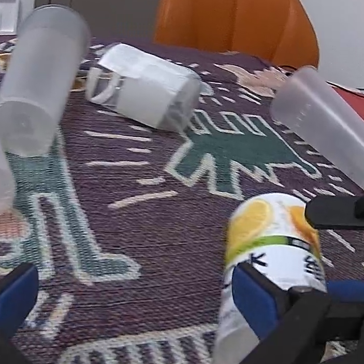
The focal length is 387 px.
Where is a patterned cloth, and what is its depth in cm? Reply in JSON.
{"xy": [141, 194], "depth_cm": 30.3}
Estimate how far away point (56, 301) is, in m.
0.211
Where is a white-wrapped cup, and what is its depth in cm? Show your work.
Position in the image: (147, 86)
Edge pixels: (131, 119), (155, 55)
Span in pixels = sqrt((155 - 131)^2 + (119 - 55)^2) = 68 px
Real span ≈ 6.8 cm
Depth = focal length * real span / span in pixels = 387 * 6.8 / 68 = 38.7 cm
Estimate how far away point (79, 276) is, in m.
0.228
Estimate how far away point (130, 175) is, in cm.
32.0
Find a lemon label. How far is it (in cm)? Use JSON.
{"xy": [274, 262], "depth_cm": 19.0}
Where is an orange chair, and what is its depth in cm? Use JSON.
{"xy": [237, 13], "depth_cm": 88.8}
